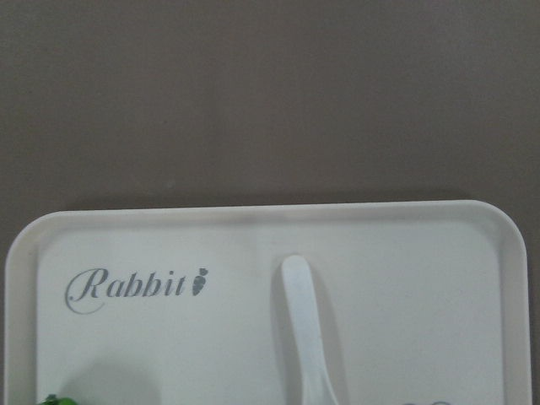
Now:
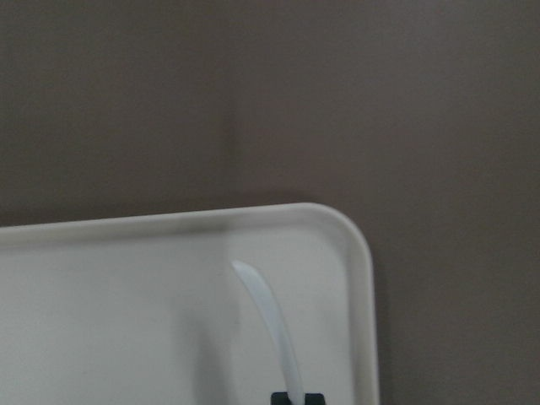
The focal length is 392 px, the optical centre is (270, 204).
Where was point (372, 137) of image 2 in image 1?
[514, 150]
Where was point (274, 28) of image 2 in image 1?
[435, 56]
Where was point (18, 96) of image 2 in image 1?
[227, 106]
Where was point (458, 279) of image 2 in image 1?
out of view
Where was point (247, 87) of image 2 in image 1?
[411, 104]
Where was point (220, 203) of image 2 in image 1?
[385, 200]
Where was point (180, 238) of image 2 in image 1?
[352, 227]
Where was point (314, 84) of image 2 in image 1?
[466, 104]
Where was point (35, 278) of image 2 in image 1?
[236, 253]
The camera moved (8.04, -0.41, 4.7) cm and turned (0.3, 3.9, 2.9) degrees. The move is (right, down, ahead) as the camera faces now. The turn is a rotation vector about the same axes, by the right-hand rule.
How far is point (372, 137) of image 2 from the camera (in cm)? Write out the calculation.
In image 1: (514, 150)
Lens distortion: small
Corrected for the turn = (514, 150) rotated by (-0.3, -3.9, -2.9) degrees = (475, 143)
Shift in x = 475 - 372 = 103 px
Pixels from centre = 475 - 270 = 205 px
Depth = (focal length * move right - pixels from centre * move ahead) / shift = (392 * 8.04 - 205 * 4.7) / 103 = (3151.68 - 963.5) / 103 = 2188.18 / 103 = 21.2 cm
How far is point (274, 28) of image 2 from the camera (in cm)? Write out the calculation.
In image 1: (435, 56)
Lens distortion: small
Corrected for the turn = (435, 56) rotated by (-0.3, -3.9, -2.9) degrees = (397, 55)
Shift in x = 397 - 274 = 123 px
Pixels from centre = 397 - 270 = 127 px
Depth = (focal length * move right - pixels from centre * move ahead) / shift = (392 * 8.04 - 127 * 4.7) / 123 = (3151.68 - 596.9) / 123 = 2554.78 / 123 = 20.8 cm
